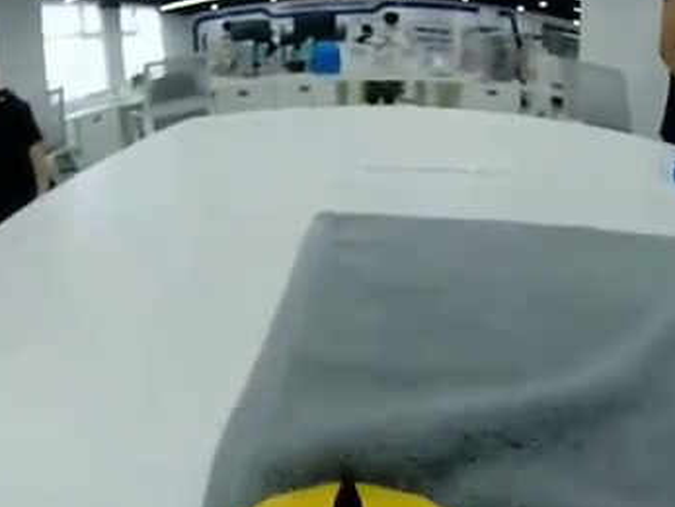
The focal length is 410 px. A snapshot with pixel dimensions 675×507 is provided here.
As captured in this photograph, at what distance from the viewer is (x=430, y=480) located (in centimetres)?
11.5

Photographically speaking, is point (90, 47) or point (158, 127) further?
point (90, 47)

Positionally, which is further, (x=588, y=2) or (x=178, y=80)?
(x=588, y=2)

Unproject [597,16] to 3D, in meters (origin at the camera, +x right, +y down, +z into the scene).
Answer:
(2.252, -2.215, 2.685)

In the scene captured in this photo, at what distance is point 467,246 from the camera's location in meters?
0.26

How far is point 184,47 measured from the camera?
579.3 cm

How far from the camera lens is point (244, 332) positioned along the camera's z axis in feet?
0.64

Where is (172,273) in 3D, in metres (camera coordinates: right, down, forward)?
(-0.107, 0.011, 0.254)

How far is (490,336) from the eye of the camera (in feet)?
0.59

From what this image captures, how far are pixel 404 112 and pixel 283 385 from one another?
827mm

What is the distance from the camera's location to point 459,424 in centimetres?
13.3

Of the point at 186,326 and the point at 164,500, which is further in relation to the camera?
the point at 186,326

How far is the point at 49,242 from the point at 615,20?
390.8cm

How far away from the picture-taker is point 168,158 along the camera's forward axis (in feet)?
1.93

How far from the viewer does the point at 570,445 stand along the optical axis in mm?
122

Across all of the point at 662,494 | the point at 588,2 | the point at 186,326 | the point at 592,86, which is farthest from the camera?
the point at 588,2

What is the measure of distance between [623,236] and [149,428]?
0.35 m

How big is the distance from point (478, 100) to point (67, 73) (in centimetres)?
458.5

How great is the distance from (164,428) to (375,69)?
311.0 cm

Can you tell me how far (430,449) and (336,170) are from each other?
1.165 feet

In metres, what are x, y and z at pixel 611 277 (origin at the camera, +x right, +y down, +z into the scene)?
(0.178, 0.010, 0.227)

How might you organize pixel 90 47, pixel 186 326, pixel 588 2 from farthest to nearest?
pixel 90 47
pixel 588 2
pixel 186 326

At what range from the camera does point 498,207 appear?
0.34 meters
